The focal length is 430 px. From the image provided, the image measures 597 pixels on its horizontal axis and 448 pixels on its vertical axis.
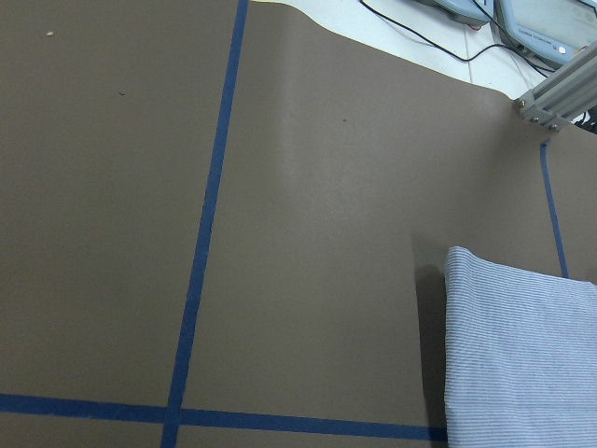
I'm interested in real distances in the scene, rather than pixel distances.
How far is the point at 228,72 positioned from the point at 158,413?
297 mm

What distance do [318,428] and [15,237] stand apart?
0.251m

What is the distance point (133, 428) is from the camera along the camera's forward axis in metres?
0.277

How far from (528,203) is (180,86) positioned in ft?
1.319

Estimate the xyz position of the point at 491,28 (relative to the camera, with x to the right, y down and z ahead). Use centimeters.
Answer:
(36.0, -37.1, 81.1)

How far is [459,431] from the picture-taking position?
13.62 inches

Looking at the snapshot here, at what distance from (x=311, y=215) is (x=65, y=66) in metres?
0.236

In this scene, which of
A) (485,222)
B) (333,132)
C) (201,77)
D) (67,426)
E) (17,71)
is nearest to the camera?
(67,426)

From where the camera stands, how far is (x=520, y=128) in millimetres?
550

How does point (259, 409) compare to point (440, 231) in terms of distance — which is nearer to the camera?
point (259, 409)

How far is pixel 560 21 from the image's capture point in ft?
2.833

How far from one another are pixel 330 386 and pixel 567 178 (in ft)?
1.394

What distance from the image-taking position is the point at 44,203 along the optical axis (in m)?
0.307

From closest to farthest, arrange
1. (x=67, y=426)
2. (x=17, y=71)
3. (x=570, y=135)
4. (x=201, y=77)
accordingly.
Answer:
(x=67, y=426)
(x=17, y=71)
(x=201, y=77)
(x=570, y=135)

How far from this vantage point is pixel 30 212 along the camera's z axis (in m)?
0.301

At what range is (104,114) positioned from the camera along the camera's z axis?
13.70 inches

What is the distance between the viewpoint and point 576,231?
0.519 meters

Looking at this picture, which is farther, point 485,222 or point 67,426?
point 485,222

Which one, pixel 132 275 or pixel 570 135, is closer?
pixel 132 275

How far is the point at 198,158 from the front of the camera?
365mm

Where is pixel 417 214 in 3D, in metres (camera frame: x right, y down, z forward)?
(0.119, -0.012, 0.434)

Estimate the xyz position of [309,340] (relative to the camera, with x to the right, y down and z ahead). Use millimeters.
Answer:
(8, 90, 342)

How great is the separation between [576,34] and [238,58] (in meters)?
0.795
